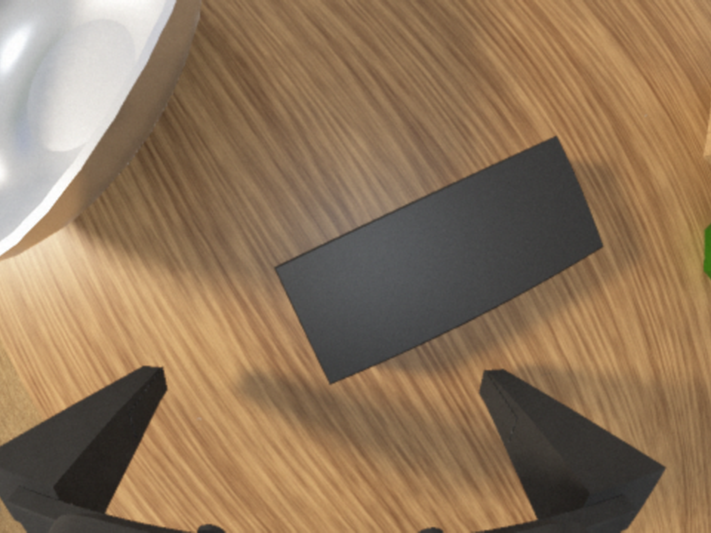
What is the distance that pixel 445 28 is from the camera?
12.7 cm

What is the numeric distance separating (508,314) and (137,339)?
140mm

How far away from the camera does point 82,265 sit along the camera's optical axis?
13.1 cm

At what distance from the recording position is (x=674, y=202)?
5.08 inches

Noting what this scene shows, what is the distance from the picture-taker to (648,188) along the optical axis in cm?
12.9

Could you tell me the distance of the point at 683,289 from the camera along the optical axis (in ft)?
0.428

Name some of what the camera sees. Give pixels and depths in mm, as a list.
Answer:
- bowl [24, 117]: 125 mm
- block [440, 261]: 105 mm

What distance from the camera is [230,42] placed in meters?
0.128

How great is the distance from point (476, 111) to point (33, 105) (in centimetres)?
19.3

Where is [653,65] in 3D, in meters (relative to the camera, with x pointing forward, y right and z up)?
(0.127, 0.142, 0.091)

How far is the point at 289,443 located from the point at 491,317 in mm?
86

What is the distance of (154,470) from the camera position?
135 mm

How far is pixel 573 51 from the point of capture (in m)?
0.127

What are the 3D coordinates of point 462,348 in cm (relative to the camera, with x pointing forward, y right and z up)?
(13.2, 3.8, -2.9)
